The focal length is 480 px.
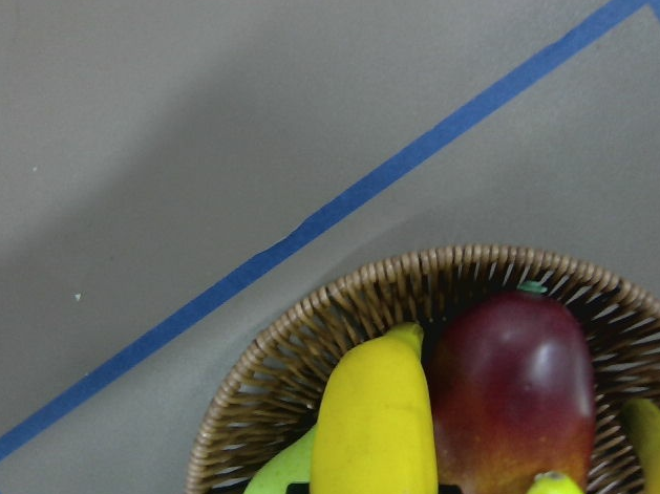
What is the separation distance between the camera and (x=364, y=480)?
132 millimetres

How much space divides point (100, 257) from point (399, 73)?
0.17 m

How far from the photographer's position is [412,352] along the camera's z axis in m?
0.17

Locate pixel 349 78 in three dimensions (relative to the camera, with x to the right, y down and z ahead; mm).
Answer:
(9, -76, 219)

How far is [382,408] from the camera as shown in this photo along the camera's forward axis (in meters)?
0.14

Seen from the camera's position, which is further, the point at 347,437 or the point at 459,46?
the point at 459,46

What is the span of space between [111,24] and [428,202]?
0.17 meters

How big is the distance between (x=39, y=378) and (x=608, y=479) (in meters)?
0.28

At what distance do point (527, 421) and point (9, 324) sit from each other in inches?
9.58

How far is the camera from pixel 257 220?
0.753 ft

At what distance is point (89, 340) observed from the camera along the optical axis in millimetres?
243

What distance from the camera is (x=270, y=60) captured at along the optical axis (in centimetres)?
22.0

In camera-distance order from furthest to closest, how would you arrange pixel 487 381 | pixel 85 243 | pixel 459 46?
pixel 85 243, pixel 459 46, pixel 487 381

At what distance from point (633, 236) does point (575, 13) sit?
102 millimetres

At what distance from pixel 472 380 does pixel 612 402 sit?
0.08 m

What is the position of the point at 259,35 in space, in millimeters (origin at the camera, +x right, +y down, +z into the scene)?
(-32, -96, 219)

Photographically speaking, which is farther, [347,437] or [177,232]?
[177,232]

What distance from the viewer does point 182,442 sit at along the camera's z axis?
9.68 inches

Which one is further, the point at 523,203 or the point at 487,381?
the point at 523,203

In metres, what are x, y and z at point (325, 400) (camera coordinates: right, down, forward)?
(-0.001, 0.051, 0.160)

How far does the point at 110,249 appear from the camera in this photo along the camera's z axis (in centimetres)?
23.6

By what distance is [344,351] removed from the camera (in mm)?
218

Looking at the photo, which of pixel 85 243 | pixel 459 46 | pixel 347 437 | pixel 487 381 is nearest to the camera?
pixel 347 437
